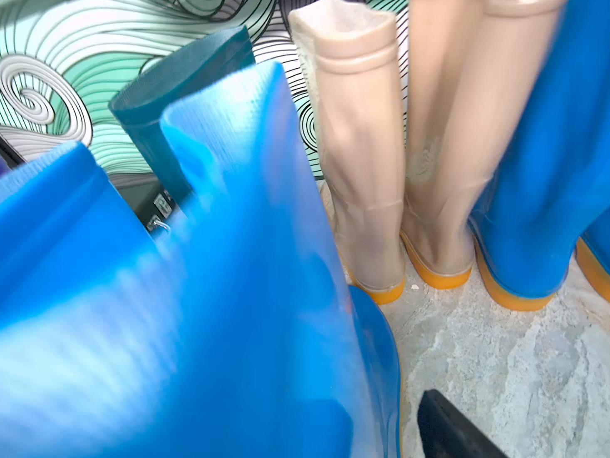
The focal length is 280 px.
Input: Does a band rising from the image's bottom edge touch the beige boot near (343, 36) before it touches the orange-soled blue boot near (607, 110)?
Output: no
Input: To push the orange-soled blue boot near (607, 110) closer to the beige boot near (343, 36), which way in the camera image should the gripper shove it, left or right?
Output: left
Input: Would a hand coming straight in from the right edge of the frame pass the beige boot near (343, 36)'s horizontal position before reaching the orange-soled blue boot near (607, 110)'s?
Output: no
